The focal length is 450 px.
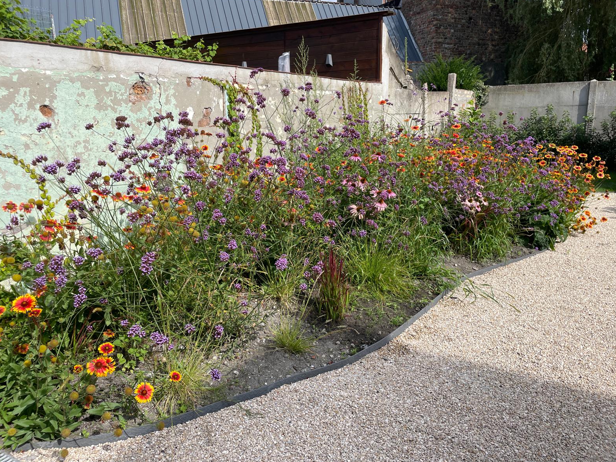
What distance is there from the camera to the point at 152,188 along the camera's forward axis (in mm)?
3205

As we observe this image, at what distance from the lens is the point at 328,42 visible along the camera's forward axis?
803 centimetres

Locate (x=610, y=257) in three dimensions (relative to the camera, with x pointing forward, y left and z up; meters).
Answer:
(4.89, -3.30, -0.29)

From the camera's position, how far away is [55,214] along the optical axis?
3407 millimetres

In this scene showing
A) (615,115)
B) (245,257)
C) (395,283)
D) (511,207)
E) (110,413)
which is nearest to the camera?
(110,413)

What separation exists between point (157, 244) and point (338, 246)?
4.63ft

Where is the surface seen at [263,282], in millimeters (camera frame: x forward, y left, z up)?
(3346, 333, -383)

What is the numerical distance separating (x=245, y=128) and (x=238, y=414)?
353cm

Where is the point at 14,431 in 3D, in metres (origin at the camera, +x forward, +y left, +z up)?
(1.92, 1.26, -0.86)

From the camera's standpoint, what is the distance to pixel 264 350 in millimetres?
2802

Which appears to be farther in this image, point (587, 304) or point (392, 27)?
point (392, 27)

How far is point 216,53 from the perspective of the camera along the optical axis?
9269mm

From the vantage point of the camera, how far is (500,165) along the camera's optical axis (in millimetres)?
5057

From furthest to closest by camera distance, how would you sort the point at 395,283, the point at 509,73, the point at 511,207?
the point at 509,73 > the point at 511,207 > the point at 395,283

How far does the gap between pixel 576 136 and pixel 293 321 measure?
9.60m

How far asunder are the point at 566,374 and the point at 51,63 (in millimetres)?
4190

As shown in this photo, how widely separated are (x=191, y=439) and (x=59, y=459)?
566mm

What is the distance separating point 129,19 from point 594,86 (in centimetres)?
1268

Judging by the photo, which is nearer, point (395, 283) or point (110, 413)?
point (110, 413)

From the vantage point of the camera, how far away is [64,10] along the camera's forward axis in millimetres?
12908

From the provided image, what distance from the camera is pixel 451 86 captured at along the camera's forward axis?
1006 centimetres

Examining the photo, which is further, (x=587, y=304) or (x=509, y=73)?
(x=509, y=73)

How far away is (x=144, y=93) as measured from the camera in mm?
3991
